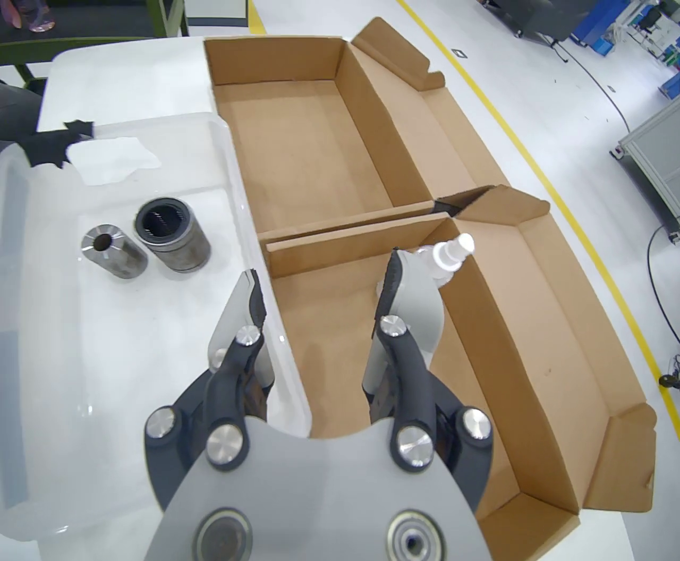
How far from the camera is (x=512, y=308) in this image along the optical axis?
27.5 cm

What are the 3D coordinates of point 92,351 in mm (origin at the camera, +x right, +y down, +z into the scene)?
(-238, 82, 236)

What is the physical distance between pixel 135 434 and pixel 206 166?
285 mm

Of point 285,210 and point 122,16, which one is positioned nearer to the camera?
point 285,210

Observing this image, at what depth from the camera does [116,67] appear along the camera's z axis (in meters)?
0.37

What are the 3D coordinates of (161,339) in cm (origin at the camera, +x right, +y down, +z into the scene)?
(-17.6, 7.3, 25.3)

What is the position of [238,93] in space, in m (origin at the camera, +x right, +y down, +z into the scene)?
(-0.149, -0.273, 0.386)

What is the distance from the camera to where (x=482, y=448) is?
0.204 feet

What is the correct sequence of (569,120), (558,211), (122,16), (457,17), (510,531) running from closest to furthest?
(510,531), (122,16), (558,211), (569,120), (457,17)

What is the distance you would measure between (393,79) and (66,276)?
1.796 feet

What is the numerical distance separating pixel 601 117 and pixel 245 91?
349.7cm

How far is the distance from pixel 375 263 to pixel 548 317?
0.25 meters

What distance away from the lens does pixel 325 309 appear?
0.29 metres

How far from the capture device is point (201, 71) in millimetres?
397

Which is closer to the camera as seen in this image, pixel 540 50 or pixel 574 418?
pixel 574 418

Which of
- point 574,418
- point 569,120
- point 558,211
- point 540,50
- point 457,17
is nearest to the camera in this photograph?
point 574,418

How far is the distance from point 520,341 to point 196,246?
13.67 inches

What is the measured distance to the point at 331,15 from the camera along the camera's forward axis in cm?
169.8

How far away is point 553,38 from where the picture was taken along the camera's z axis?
8.247 ft

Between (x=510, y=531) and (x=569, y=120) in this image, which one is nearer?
(x=510, y=531)

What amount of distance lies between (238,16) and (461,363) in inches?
82.42

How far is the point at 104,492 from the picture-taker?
7.88 inches

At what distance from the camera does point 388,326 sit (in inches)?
3.48
